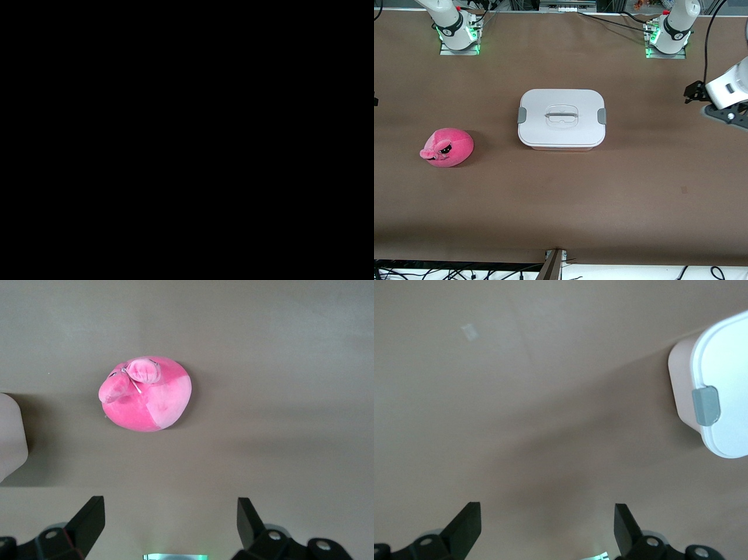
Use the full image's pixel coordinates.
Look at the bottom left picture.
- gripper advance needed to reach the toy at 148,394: 25 cm
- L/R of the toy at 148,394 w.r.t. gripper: left
